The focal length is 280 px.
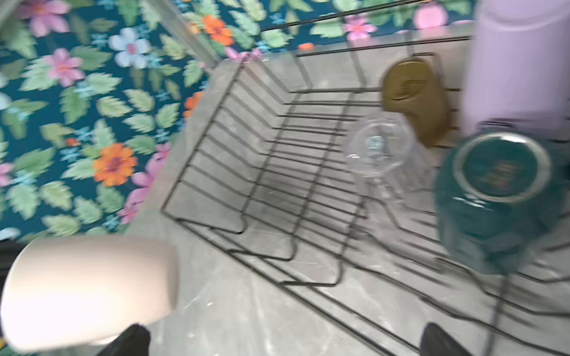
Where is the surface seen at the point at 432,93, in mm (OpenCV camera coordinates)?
(144, -78, 273)

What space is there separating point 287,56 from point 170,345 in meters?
0.569

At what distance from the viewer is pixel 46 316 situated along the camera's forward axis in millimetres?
184

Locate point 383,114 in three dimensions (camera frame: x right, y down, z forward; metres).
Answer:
(0.094, -0.057, 0.265)

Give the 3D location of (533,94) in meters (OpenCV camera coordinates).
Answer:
(0.198, -0.062, 0.223)

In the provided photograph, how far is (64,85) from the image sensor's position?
0.603 m

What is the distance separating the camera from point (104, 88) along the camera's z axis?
660 mm

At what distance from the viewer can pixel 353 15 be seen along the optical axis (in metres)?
0.501

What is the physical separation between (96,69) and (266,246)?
58.0 centimetres

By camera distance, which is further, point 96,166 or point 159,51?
point 159,51

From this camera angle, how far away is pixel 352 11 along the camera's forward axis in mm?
476

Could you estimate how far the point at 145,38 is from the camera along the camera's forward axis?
2.331 feet

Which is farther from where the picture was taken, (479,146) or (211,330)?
(211,330)

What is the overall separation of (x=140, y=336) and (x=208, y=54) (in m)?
0.837

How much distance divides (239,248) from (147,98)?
517mm

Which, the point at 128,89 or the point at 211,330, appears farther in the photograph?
the point at 128,89

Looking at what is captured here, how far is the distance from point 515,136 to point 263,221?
320 millimetres

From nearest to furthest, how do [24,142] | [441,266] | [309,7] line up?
[441,266] → [309,7] → [24,142]

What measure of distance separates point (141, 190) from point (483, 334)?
30.56 inches

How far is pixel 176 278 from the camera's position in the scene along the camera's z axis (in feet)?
0.778

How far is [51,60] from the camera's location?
58.0 centimetres

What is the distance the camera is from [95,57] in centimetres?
63.8

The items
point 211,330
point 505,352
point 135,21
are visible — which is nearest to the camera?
point 505,352
